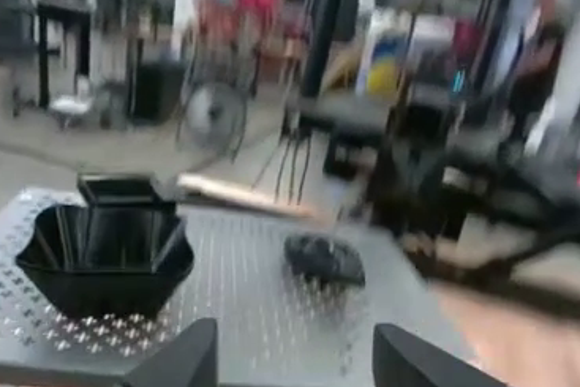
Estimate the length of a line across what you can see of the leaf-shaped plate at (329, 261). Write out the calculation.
Real span ≈ 6.3 cm
Edge pixels: (285, 255), (362, 264)
Span in pixels = √((362 − 285)² + (264 − 255)²) = 78 px
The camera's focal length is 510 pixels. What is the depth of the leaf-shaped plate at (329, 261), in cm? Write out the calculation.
Depth = focal length × real span / span in pixels = 510 × 6.3 / 78 = 41.2 cm
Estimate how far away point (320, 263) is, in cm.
38.5
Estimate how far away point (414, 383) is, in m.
0.083
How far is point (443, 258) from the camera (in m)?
0.855
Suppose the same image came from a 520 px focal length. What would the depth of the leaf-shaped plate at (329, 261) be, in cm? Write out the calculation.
Depth = focal length × real span / span in pixels = 520 × 6.3 / 78 = 42.0 cm
